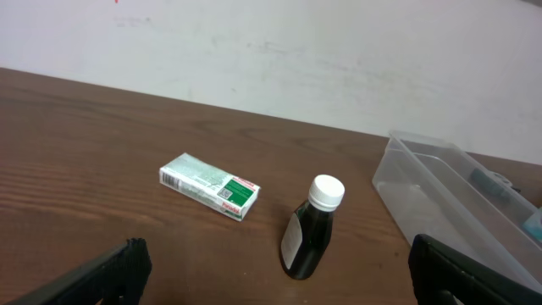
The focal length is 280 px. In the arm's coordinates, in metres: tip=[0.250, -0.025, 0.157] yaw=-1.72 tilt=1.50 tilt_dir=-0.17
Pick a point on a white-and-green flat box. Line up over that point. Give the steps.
White-and-green flat box: pixel (209, 185)
Where the gripper would land: below the picture
Gap right in the picture ≈ -0.040 m
Gap up in the picture ≈ 0.206 m
Picture right, in the arm's axes = (cos(yaw), sin(yaw)) = (cos(-1.72), sin(-1.72)) = (-0.149, -0.989)
Picture up, in the arm's axes = (-sin(yaw), cos(yaw)) = (0.989, -0.149)
Move = gap right × picture right + gap up × picture up = -0.040 × (-0.149, -0.989) + 0.206 × (0.989, -0.149) = (0.210, 0.009) m
Goal = tip + move = (0.250, -0.025) + (0.210, 0.009) = (0.460, -0.016) m
Length of the move = √(0.210² + 0.009²) = 0.210 m
Lined up before moving (within 0.02 m)? 0.210 ≥ 0.02, so no
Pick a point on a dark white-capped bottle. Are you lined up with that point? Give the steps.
Dark white-capped bottle: pixel (312, 229)
Where the gripper would land: below the picture
Gap right in the picture ≈ 0.067 m
Gap up in the picture ≈ 0.122 m
Picture right, in the arm's axes = (cos(yaw), sin(yaw)) = (cos(-1.72), sin(-1.72)) = (-0.149, -0.989)
Picture up, in the arm's axes = (-sin(yaw), cos(yaw)) = (0.989, -0.149)
Move = gap right × picture right + gap up × picture up = 0.067 × (-0.149, -0.989) + 0.122 × (0.989, -0.149) = (0.111, -0.084) m
Goal = tip + move = (0.250, -0.025) + (0.111, -0.084) = (0.361, -0.109) m
Length of the move = √(0.111² + (-0.084)²) = 0.139 m
Lined up (within 0.02 m)? 0.139 ≥ 0.02, so no
